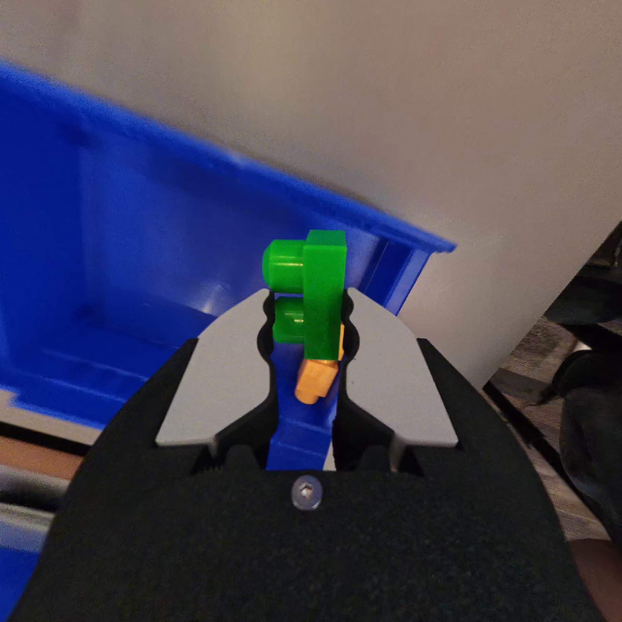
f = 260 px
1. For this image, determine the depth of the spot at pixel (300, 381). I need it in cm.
26.2
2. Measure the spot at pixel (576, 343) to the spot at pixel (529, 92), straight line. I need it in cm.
132.6
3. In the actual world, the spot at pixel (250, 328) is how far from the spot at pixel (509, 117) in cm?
24.8
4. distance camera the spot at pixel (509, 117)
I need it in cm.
19.6
